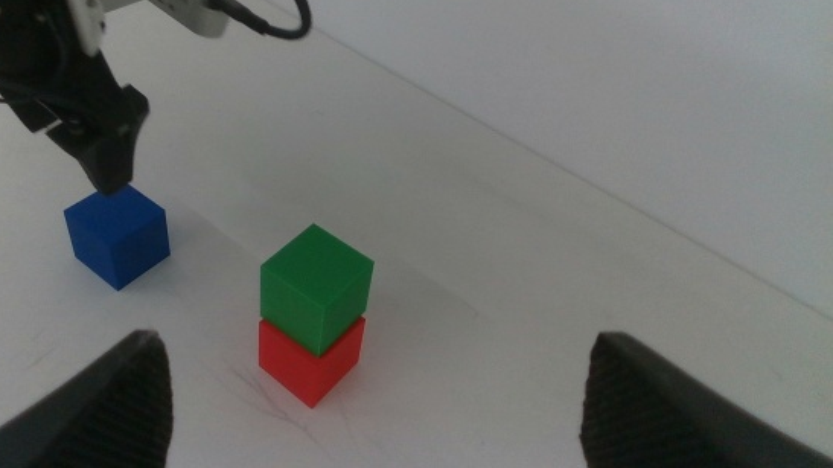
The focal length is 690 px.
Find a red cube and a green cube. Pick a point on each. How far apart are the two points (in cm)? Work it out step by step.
Red cube: pixel (309, 355), depth ~ 43.7 cm
Green cube: pixel (315, 285), depth ~ 40.5 cm
Gap in the image plane ~ 4.9 cm
Depth gap = 43.7 - 40.5 = 3.2 cm
Distance = sqrt(gap in the image plane**2 + depth gap**2) = sqrt(4.9**2 + 3.2**2) = 5.9 cm
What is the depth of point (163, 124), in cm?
66.1
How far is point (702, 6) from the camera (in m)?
0.523
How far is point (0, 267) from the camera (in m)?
0.524
